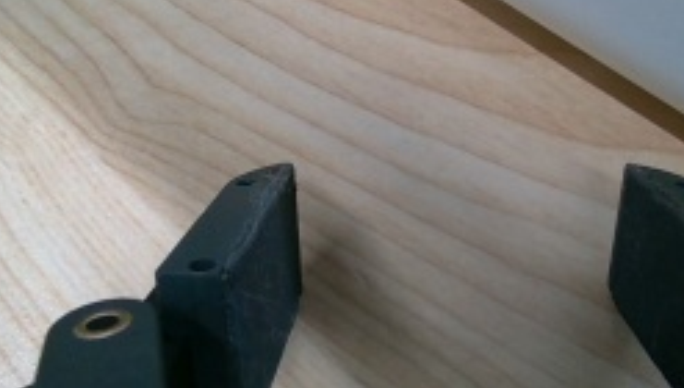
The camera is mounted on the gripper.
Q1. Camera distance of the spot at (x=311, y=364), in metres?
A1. Roughly 0.102 metres.

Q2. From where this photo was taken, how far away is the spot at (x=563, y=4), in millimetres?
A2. Its depth is about 111 millimetres.

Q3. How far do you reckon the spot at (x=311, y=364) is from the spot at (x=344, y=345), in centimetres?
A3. About 0.6 centimetres, straight-line.

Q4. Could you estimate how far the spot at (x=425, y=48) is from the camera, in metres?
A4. The depth is 0.133 metres.

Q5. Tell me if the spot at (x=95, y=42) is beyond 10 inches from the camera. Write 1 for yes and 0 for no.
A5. 0

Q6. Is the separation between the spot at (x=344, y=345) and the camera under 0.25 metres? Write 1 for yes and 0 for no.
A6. 1

